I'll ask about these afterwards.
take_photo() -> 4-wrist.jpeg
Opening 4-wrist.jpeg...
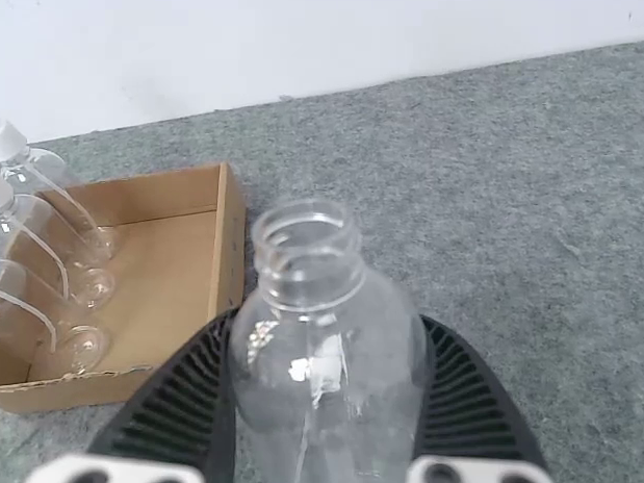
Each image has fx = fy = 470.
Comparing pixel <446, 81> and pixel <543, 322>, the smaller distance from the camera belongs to pixel <543, 322>.
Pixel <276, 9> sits 40cm from the camera.
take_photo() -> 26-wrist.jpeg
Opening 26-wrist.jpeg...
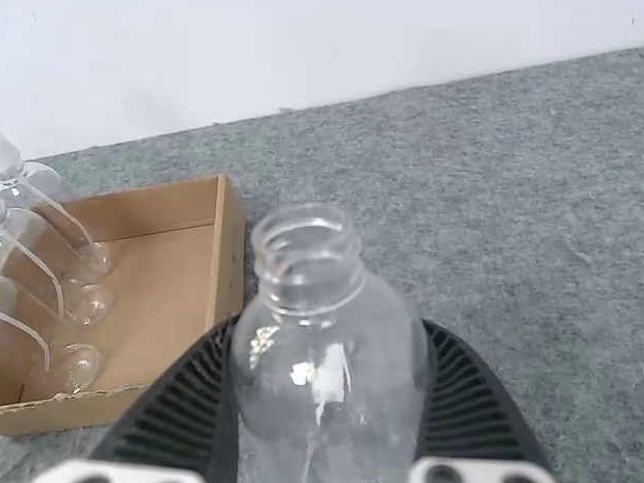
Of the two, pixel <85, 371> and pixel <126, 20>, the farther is pixel <126, 20>.
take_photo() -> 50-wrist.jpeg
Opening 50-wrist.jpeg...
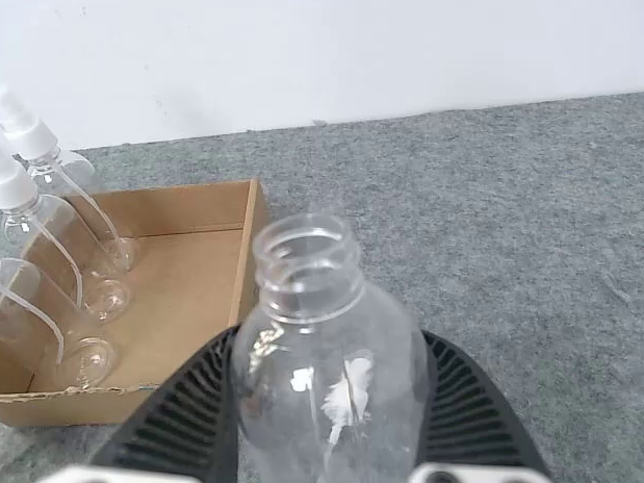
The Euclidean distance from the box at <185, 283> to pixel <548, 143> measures 33cm.
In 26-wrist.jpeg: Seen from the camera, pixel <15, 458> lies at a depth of 30cm.
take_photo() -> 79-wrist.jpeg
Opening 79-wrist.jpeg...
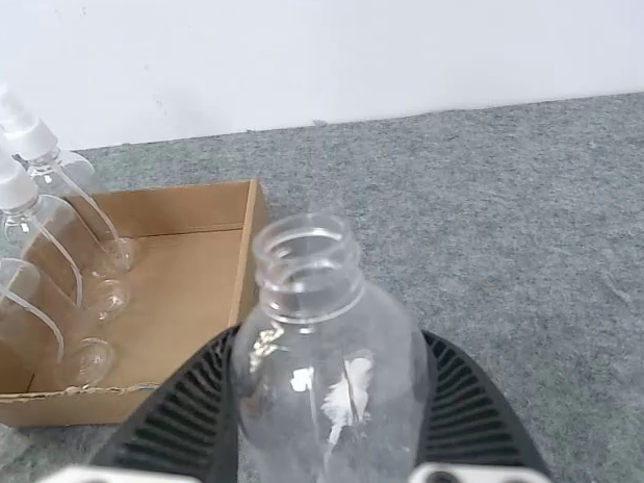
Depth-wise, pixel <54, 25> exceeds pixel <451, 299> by 8cm.
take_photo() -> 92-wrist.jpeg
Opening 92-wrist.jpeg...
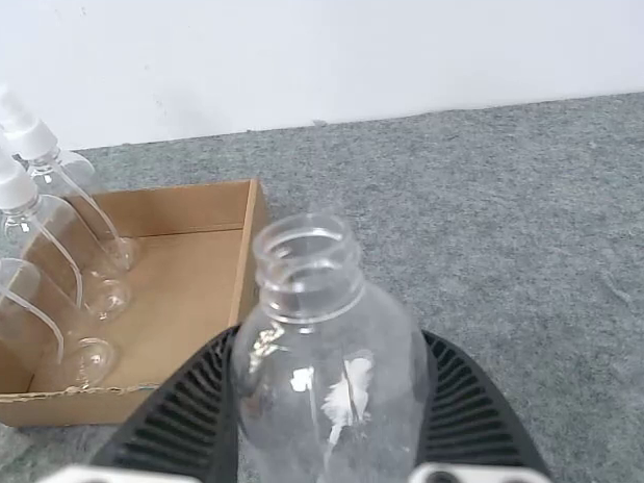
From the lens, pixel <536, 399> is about 27cm away.
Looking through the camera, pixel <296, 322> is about 10cm away.
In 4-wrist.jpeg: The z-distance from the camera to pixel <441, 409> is 10cm.
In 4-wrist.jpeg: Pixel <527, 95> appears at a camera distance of 46cm.
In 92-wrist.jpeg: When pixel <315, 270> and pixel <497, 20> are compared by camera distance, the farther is pixel <497, 20>.
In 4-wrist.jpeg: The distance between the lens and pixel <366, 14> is 42cm.
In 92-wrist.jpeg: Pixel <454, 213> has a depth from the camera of 37cm.
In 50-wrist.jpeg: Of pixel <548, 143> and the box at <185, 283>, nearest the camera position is the box at <185, 283>.
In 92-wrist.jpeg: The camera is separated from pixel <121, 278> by 36cm.
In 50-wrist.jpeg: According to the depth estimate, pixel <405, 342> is 10cm from the camera.
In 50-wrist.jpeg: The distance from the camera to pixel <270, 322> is 10cm.
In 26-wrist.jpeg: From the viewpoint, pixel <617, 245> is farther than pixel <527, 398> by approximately 6cm.
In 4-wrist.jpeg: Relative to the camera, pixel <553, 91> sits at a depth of 45cm.
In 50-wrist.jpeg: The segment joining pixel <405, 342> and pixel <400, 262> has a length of 24cm.
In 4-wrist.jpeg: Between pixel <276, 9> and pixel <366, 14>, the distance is 8cm.
